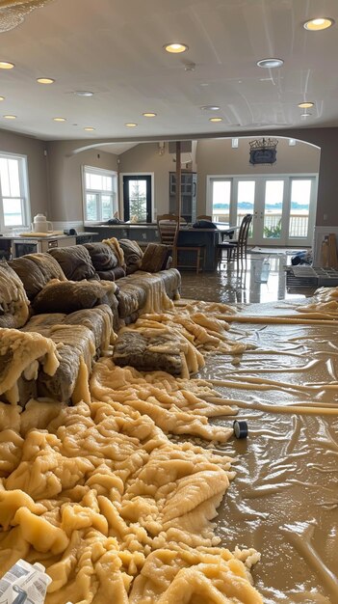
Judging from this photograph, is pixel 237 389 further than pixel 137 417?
Yes

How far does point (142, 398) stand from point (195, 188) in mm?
10556

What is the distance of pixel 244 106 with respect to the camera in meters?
5.66

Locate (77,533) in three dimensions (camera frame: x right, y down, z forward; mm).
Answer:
(-313, 790, 1496)

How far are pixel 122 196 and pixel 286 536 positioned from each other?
1112 cm

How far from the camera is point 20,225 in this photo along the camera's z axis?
26.8 feet

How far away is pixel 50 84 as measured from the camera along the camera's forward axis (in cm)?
471

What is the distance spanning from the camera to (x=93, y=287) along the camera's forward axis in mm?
3398

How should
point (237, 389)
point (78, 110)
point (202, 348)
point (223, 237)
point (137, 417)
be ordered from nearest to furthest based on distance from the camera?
1. point (137, 417)
2. point (237, 389)
3. point (202, 348)
4. point (78, 110)
5. point (223, 237)

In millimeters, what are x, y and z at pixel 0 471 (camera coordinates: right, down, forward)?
(-679, 681, 1759)

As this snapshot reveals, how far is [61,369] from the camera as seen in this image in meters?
2.17

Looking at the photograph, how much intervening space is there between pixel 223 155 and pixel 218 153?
173mm

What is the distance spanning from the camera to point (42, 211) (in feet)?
28.7

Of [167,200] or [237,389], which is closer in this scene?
[237,389]

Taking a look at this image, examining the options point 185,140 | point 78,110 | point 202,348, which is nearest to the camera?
point 202,348

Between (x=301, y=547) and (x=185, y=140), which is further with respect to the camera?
(x=185, y=140)

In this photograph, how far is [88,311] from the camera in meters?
3.17

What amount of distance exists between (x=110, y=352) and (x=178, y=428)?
108 cm

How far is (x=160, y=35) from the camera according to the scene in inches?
132

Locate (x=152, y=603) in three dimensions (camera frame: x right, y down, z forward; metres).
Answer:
(-0.05, 0.89, 1.29)

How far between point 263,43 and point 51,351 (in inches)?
119

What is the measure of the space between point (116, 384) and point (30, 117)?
209 inches

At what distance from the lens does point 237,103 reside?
5.50 metres
